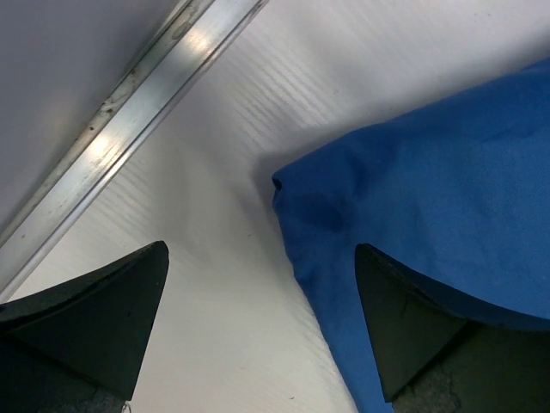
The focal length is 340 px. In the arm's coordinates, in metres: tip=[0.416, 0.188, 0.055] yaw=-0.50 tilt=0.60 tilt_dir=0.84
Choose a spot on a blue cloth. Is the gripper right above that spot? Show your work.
Blue cloth: at (382, 174)
Spot straight below the gripper: (254, 219)
Error right in the picture: about 0.058 m
Error up in the picture: about 0.030 m
Picture right, in the arm's axes = (cos(yaw), sin(yaw)) = (cos(-0.50), sin(-0.50)) = (0.878, -0.479)
Picture up, in the arm's axes = (-sin(yaw), cos(yaw)) = (0.479, 0.878)
Move = error right * picture right + error up * picture up = 0.058 * (0.878, -0.479) + 0.030 * (0.479, 0.878) = (0.065, -0.001) m
New position = tip + move = (0.416, 0.188) + (0.065, -0.001) = (0.481, 0.187) m
Distance to move = sqrt(0.065^2 + (-0.001)^2) = 0.065 m
Lined up (within 0.02 m)? 0.065 >= 0.02, so no
